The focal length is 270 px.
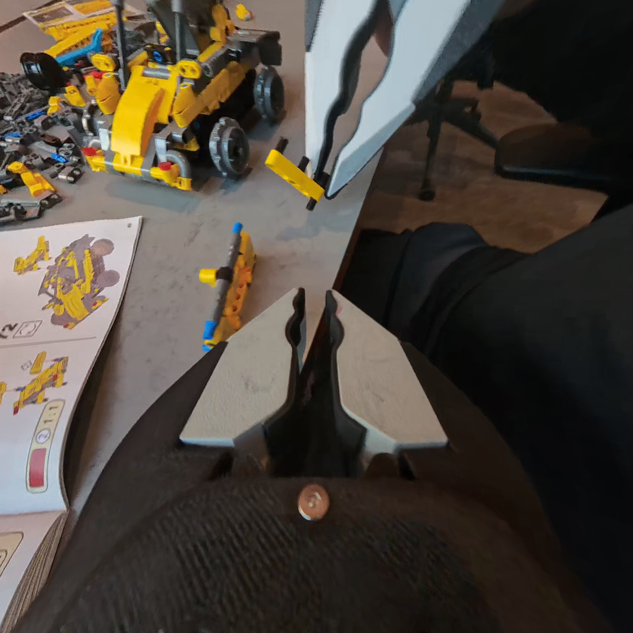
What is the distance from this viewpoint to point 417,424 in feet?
0.222

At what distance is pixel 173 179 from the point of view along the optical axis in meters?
0.188

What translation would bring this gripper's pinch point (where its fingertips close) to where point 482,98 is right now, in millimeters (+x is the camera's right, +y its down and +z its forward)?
(900, -1167, 1287)

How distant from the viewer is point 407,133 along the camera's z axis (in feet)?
4.427

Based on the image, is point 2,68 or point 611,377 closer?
point 611,377

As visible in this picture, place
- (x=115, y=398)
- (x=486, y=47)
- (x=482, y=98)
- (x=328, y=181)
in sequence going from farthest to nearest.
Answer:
(x=482, y=98), (x=486, y=47), (x=328, y=181), (x=115, y=398)

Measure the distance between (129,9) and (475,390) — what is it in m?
0.673

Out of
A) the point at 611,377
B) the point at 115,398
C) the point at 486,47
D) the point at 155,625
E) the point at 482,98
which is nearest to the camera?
the point at 155,625

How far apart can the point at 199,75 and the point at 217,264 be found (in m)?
0.125

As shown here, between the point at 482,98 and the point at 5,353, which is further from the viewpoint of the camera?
the point at 482,98

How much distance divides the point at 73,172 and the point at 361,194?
24.1cm

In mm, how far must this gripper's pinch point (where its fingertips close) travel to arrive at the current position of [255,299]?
41

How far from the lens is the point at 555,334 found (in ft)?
0.412

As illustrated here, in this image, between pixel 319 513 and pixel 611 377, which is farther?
pixel 611 377

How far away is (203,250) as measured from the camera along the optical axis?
187 millimetres

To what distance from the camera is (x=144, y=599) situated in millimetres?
39

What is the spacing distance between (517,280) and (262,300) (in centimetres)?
15.9

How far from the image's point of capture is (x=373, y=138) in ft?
0.480

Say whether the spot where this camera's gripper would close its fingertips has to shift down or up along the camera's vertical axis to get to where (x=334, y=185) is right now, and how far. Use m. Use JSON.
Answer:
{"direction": "up", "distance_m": 0.067}

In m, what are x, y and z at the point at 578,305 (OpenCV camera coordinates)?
(0.123, -0.005, 0.125)

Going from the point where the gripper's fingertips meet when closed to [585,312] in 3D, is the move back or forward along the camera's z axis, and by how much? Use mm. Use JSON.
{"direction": "back", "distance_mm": 32}

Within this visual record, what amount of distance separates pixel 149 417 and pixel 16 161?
1.080 feet

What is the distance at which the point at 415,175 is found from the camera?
1208mm

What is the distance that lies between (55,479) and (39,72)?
39.6 cm

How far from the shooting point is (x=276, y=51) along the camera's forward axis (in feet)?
0.734

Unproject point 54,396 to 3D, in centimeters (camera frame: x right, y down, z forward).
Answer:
(-13.0, 4.0, 13.2)

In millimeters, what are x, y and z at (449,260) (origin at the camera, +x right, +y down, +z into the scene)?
(136, -57, 271)
